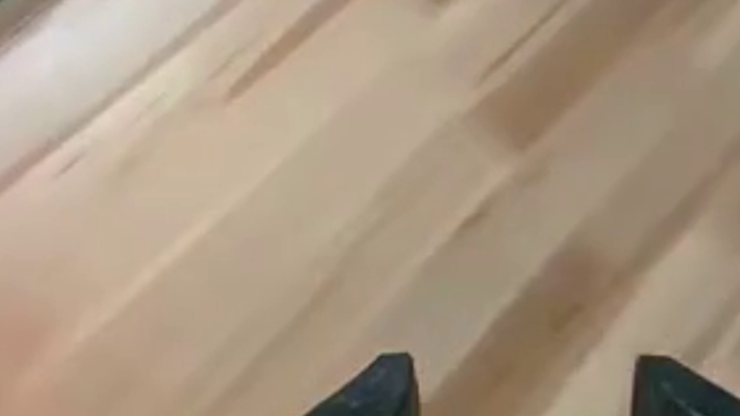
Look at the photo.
### Could you estimate how far the surface at [61, 312] is from the camera?
That's 0.407 m.

### depth from camera for the surface at [275, 306]
Maybe 0.405 m.

### how much deeper in the frame is the surface at [564, 98] than the surface at [391, 404]
By about 0.369 m.

### Compute the depth of the surface at [48, 217] in camera coordinates.
That's 0.429 m.

### Depth reading at the surface at [183, 106]?
Approximately 0.457 m.

### Depth reading at the surface at [306, 188]?
About 0.433 m from the camera.

